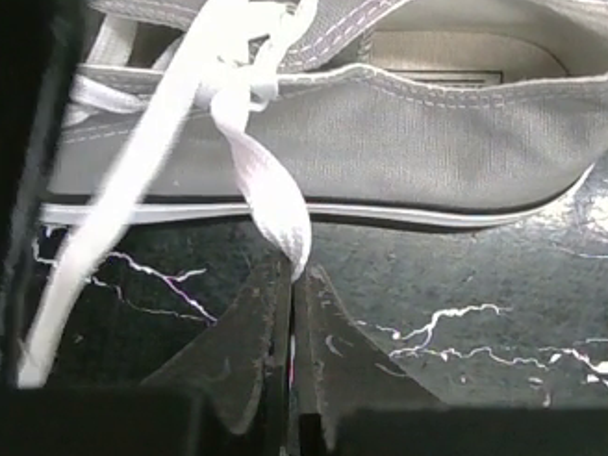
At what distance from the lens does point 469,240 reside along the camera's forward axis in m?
0.242

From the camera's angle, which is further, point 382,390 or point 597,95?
point 597,95

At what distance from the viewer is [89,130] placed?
202mm

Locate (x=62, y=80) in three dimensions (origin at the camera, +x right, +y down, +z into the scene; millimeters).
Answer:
(-23, -14, 67)

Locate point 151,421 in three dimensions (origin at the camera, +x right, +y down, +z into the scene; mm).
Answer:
(-7, 9, 35)

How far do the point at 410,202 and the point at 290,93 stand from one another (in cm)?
4.8

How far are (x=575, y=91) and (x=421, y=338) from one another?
0.319 ft

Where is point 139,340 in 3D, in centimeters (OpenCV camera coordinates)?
(-5.3, 3.6, 23.6)

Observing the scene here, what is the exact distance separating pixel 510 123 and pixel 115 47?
11.0cm

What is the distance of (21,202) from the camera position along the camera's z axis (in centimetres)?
8.1

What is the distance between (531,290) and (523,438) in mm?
217

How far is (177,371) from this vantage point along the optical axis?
9.0 centimetres

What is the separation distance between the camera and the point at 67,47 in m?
0.064

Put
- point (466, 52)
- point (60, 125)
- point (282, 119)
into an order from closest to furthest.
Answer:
1. point (60, 125)
2. point (282, 119)
3. point (466, 52)

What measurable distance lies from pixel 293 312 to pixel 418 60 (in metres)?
0.133

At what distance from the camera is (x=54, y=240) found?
23.6 cm

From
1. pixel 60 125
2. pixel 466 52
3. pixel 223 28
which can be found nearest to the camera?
pixel 60 125

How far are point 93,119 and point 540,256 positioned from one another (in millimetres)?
150

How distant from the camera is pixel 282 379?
0.090 metres

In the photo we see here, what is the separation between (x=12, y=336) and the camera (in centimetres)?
9.7

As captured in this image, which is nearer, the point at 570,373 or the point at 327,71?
the point at 327,71

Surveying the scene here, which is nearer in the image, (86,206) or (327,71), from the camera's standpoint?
(327,71)

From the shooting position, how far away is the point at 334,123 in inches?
8.13
